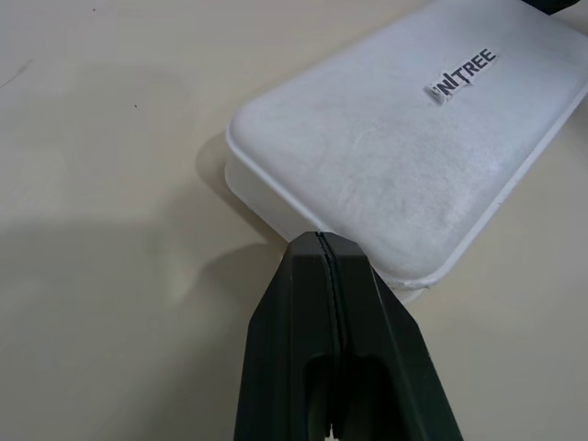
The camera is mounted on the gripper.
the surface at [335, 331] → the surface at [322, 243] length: 2.4 cm.
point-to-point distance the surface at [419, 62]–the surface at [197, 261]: 10.8 cm.
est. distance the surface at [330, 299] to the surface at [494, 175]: 8.0 cm.
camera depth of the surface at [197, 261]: 12.1 cm.
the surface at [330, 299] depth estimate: 6.5 cm.
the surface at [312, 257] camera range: 7.2 cm.
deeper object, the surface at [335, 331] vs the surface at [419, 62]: The surface at [419, 62].
